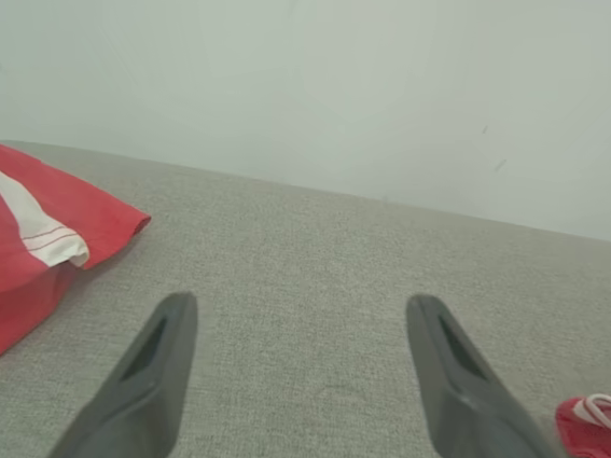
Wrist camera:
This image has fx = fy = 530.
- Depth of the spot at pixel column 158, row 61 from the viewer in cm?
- 58.6 cm
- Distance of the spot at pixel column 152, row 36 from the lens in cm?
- 57.6 cm
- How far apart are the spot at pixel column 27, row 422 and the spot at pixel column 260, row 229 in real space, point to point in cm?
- 19.5 cm
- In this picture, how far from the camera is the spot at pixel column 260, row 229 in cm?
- 35.3 cm
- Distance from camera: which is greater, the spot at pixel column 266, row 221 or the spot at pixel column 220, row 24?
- The spot at pixel column 220, row 24
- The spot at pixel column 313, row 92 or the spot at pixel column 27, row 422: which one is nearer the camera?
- The spot at pixel column 27, row 422
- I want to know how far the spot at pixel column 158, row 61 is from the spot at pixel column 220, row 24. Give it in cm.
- 7.9 cm
